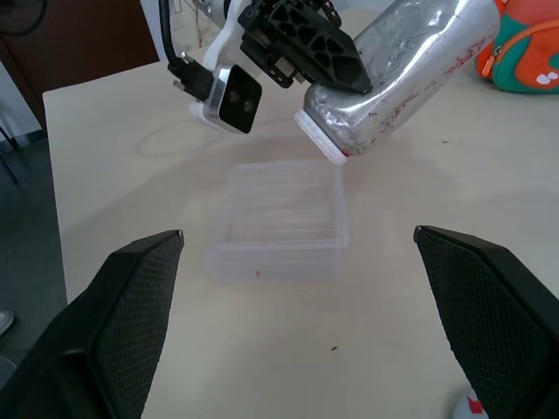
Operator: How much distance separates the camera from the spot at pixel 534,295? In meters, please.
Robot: 0.062 m.
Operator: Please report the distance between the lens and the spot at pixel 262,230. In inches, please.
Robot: 11.2 in.
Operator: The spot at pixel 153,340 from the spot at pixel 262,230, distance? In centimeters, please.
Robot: 20.8 cm.
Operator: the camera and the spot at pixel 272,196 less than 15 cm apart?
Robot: No.
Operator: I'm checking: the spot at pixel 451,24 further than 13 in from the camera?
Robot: No.
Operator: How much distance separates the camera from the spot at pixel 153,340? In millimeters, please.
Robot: 78 mm.
